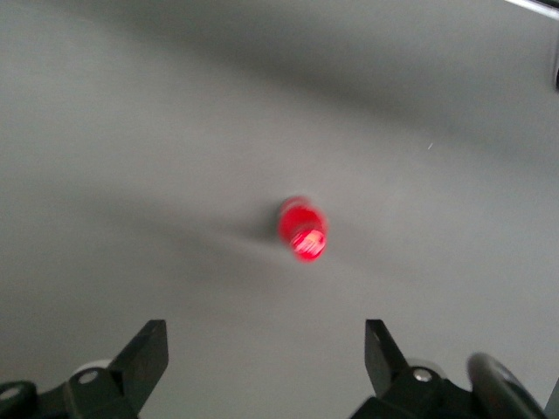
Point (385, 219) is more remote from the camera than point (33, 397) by 361 mm.
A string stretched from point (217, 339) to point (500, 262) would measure 419 mm.
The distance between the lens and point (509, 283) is 488 mm.
